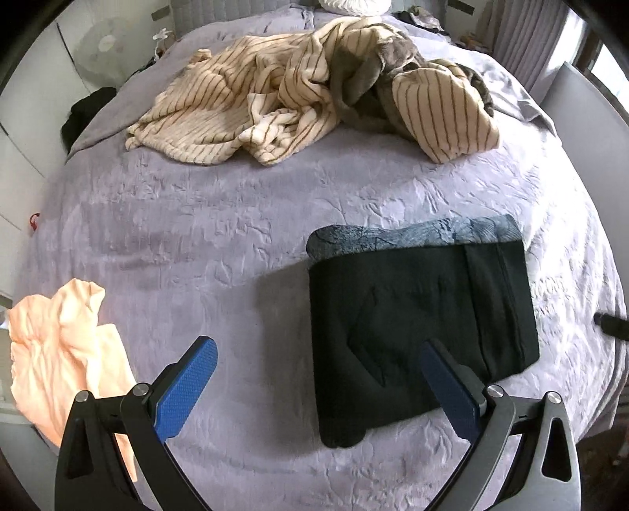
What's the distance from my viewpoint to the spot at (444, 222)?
Close to 9.3 inches.

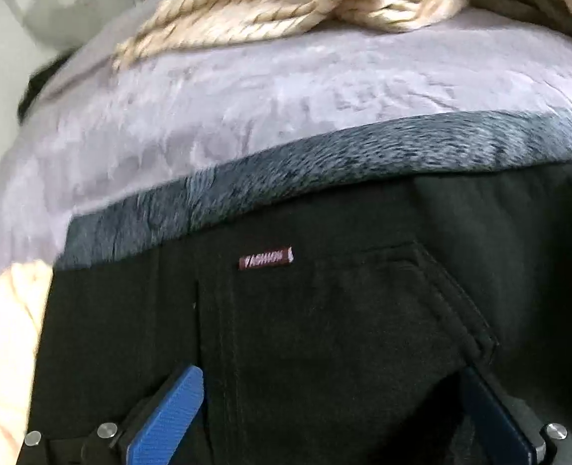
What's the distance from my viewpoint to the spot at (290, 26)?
Close to 9.6 inches.

